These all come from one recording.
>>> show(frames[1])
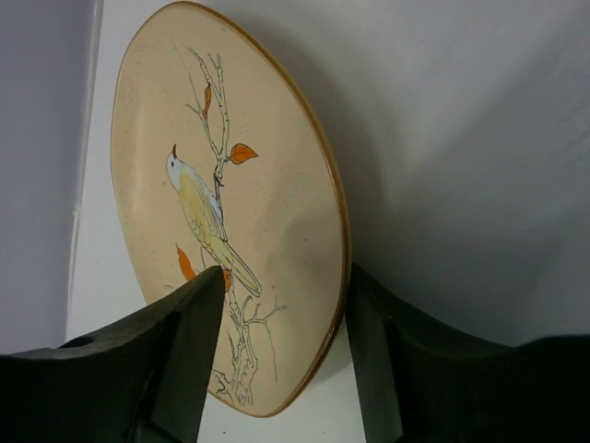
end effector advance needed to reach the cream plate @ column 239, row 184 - 4 centimetres.
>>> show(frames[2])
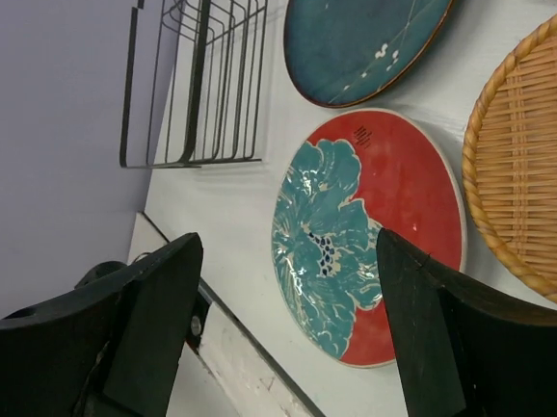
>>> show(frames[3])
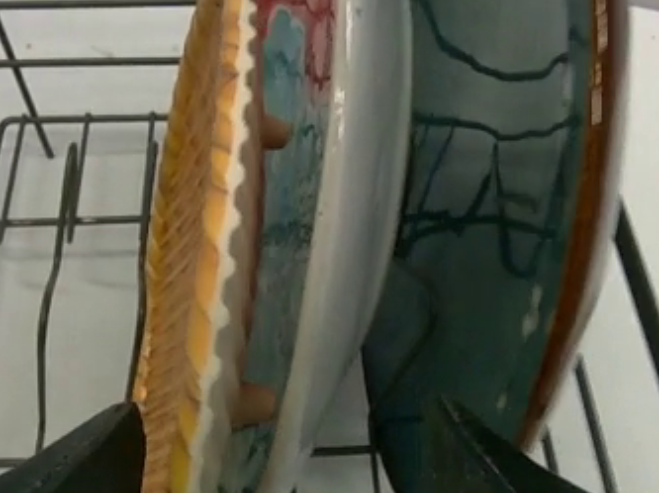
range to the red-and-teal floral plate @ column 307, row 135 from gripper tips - 5 centimetres.
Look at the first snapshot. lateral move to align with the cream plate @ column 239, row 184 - 2 centimetres left.
